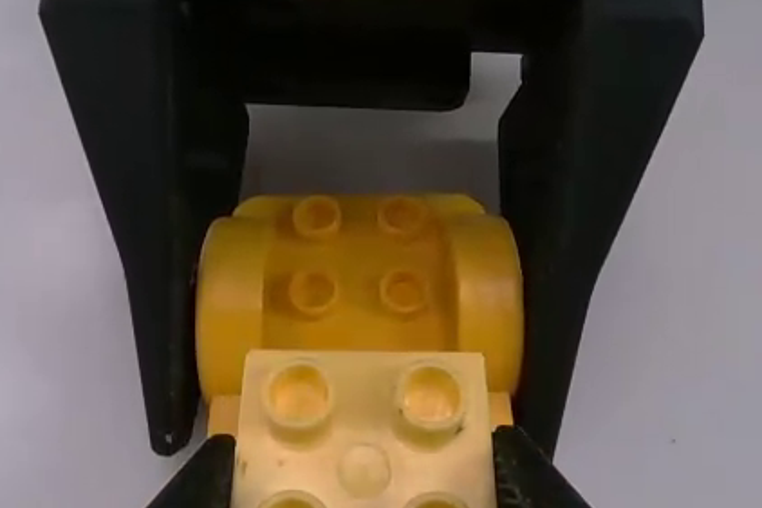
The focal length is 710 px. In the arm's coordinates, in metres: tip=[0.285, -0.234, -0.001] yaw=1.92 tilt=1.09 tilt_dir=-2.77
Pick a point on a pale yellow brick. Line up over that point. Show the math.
Pale yellow brick: pixel (365, 498)
Going straight down, the gripper lands at: (369, 470)
Offset right in the picture ≈ -0.001 m
Offset up in the picture ≈ -0.005 m
Picture right, in the arm's axes = (cos(yaw), sin(yaw)) = (cos(1.92), sin(1.92)) = (-0.342, 0.940)
Picture up, in the arm's axes = (-sin(yaw), cos(yaw)) = (-0.940, -0.342)
Move = offset right × picture right + offset up × picture up = -0.001 × (-0.342, 0.940) + (-0.005) × (-0.940, -0.342) = (0.005, 0.001) m
Target = tip + move = (0.285, -0.234) + (0.005, 0.001) = (0.290, -0.233) m
Length of the move = √(0.005² + 0.001²) = 0.005 m
Lined up to begin with (within 0.02 m)? 0.005 < 0.02, so yes
